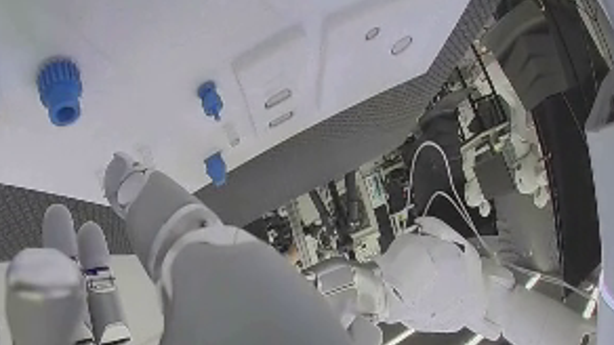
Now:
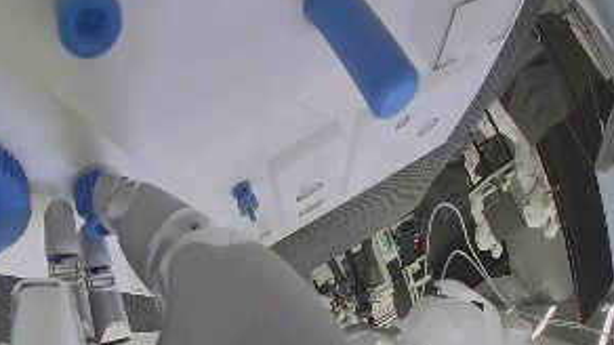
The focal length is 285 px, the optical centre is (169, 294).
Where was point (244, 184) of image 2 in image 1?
[209, 84]
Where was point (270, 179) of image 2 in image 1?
[235, 81]
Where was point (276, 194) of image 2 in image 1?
[243, 98]
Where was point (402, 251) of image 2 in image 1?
[391, 199]
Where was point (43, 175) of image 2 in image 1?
[6, 65]
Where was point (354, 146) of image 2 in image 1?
[322, 55]
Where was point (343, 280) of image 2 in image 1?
[327, 216]
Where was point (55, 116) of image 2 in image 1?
[16, 8]
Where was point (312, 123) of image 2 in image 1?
[273, 23]
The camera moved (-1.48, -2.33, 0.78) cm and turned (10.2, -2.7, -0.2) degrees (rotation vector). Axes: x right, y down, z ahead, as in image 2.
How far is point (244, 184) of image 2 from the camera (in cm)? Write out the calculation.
Same point in image 1: (209, 84)
Lens distortion: too large to triangulate
Depth ~ 18.3 cm
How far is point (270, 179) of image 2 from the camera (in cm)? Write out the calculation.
Same point in image 1: (235, 81)
Lens distortion: too large to triangulate
Depth ~ 19.0 cm
